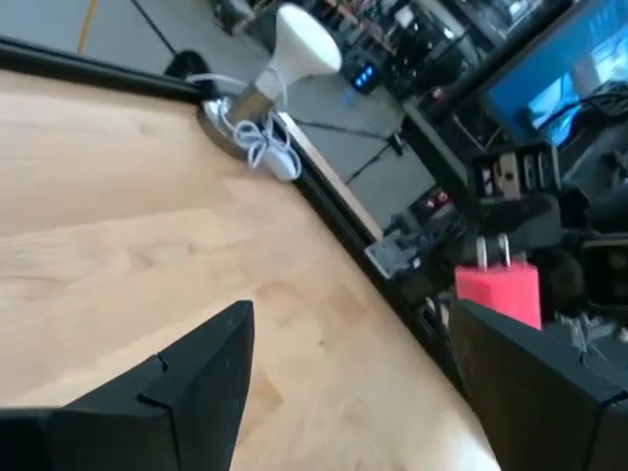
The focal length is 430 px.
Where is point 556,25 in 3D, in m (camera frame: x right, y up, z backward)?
(0.468, 0.405, -0.817)

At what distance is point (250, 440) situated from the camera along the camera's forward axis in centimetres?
28.4

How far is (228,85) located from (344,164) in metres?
2.958

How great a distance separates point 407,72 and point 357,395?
17.681 ft

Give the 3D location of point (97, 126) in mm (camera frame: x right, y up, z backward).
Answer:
(-196, 99, -381)

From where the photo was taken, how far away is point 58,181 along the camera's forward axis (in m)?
0.309

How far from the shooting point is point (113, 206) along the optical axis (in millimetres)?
333

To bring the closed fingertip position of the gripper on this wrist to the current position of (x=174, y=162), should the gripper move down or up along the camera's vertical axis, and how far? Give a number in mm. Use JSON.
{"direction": "up", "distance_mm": 94}

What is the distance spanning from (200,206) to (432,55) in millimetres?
5332

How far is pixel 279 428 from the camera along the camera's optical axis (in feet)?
1.008

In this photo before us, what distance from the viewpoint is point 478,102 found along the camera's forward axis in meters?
0.942

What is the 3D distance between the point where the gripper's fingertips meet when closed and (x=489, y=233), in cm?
19.7

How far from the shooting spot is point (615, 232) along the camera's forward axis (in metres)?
0.311

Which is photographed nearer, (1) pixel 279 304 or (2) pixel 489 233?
(2) pixel 489 233

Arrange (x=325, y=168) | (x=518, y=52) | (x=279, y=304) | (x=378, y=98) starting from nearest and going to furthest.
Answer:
(x=279, y=304) → (x=325, y=168) → (x=518, y=52) → (x=378, y=98)

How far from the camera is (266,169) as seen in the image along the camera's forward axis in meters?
0.575

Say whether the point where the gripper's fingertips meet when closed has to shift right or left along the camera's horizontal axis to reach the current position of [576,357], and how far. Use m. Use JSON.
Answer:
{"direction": "right", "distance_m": 0.035}

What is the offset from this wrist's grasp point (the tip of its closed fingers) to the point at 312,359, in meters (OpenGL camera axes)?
(-0.011, -0.092, -0.275)

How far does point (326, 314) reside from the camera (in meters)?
0.451

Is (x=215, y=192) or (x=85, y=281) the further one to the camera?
(x=215, y=192)

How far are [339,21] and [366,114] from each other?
110.0 centimetres

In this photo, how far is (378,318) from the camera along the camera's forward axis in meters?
0.528

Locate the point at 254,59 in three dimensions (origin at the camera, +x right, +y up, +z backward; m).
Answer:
(-0.551, 1.625, -3.918)

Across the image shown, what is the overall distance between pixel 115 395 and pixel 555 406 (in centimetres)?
6.7

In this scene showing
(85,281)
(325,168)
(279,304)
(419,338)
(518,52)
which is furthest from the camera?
(518,52)

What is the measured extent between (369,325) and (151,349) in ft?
0.939

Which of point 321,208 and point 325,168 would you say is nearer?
point 321,208
